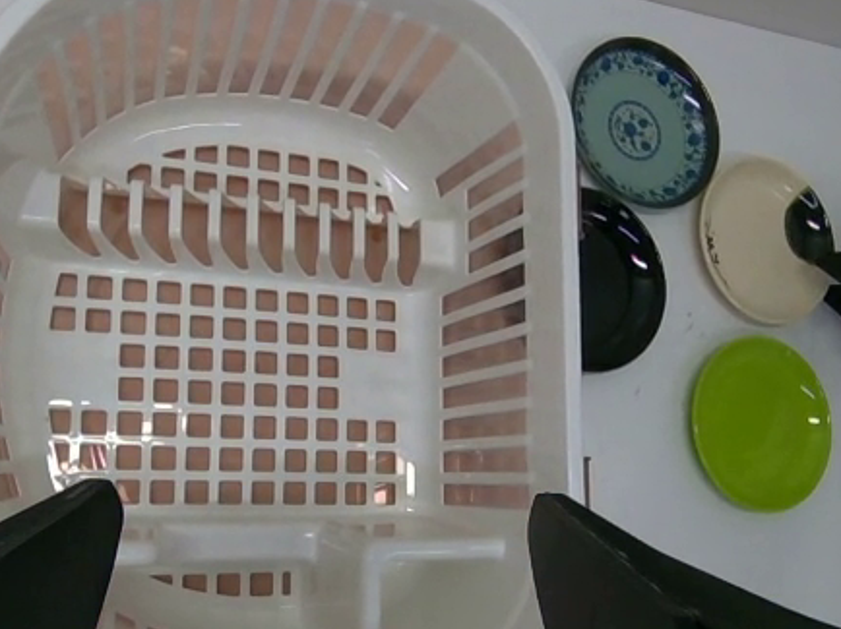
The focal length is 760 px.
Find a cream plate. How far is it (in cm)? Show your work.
Location: (758, 271)
Endpoints: (743, 160), (777, 323)
Apparent size = sqrt((777 - 743)**2 + (323 - 160)**2) = 167 px
True size ~ 15.1 cm
Distance from the camera = focal length * true size / apparent size = 760 * 15.1 / 167 = 68.7 cm
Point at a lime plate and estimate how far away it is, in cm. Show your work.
Location: (762, 419)
Endpoints: (762, 337), (762, 509)
Apparent size = 509 - 337 = 172 px
True size ~ 14.9 cm
Distance from the camera = focal length * true size / apparent size = 760 * 14.9 / 172 = 65.8 cm
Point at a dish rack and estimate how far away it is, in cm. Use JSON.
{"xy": [241, 244], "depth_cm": 51.3}
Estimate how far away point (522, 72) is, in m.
0.435
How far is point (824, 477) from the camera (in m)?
0.678
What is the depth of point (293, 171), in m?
0.544
